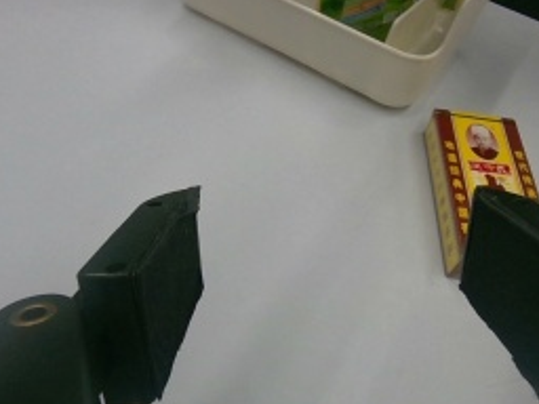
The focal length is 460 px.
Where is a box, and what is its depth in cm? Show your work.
Location: (478, 158)
Opposite edges: (435, 194), (533, 179)
Size in the image = sqrt((533 - 435)^2 + (194 - 179)^2) = 99 px
Physical size ≈ 6.3 cm
Distance = focal length * physical size / size in the image = 460 * 6.3 / 99 = 29.3 cm
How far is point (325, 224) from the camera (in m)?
0.273
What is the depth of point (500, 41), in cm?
41.8
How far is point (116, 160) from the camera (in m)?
0.277
